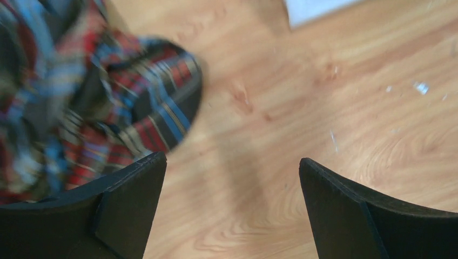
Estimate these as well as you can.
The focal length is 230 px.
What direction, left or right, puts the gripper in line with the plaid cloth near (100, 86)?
left
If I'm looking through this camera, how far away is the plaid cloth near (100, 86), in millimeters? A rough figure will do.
210 mm
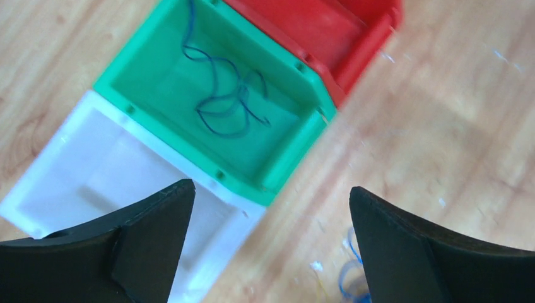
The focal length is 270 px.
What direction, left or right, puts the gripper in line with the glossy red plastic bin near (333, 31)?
right
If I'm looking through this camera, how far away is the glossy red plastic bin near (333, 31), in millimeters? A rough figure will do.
305 mm
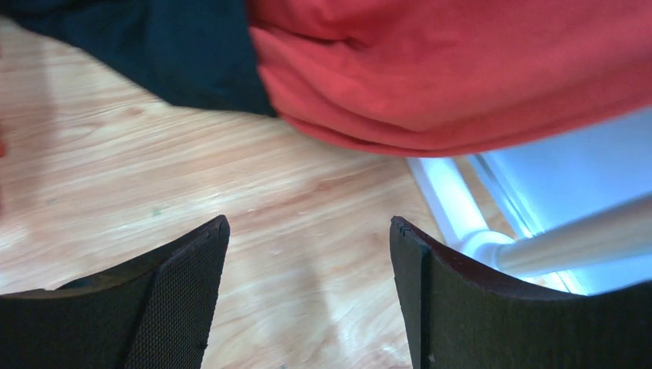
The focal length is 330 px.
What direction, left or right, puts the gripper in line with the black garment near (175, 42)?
left
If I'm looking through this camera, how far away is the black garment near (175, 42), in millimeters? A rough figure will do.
231 mm
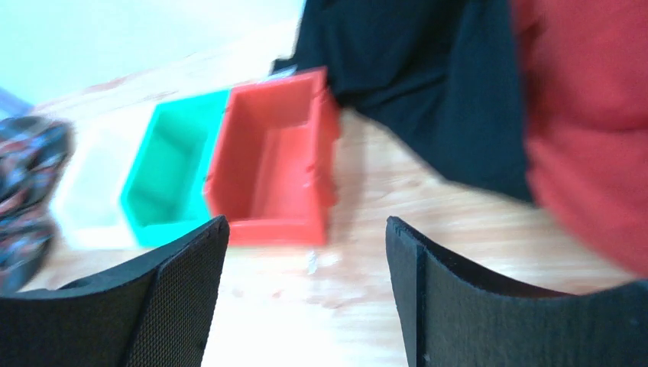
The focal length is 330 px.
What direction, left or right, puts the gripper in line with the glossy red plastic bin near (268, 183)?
left
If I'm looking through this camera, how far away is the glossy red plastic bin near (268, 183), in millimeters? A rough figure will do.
407 mm
